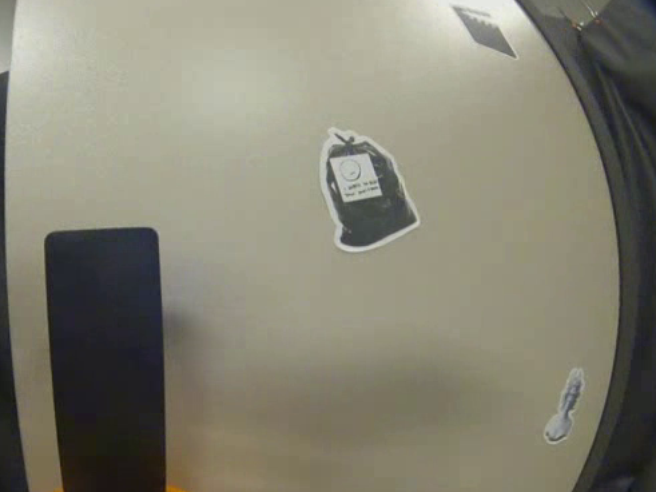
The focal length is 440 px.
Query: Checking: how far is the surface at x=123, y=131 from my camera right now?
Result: 16.4 cm
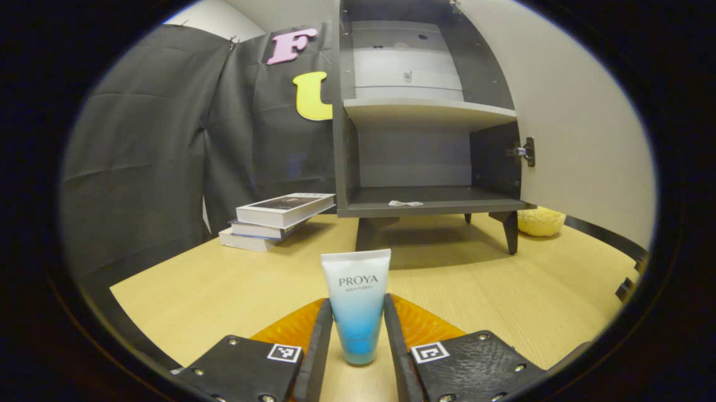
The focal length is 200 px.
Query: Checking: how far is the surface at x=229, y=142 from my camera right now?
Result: 81.1 cm
